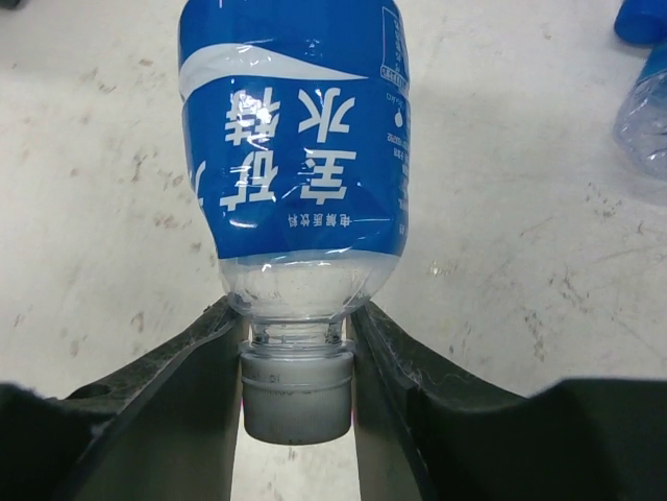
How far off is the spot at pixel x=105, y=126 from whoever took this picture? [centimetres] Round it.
That's 36 cm.

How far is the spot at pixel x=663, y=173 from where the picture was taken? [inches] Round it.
About 11 in.

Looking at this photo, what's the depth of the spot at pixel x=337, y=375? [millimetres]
Roughly 108 mm.

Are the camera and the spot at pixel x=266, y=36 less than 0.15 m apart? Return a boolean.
True

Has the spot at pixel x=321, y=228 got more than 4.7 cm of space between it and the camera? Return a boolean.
True

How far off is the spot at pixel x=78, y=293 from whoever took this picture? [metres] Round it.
0.35 m, roughly.

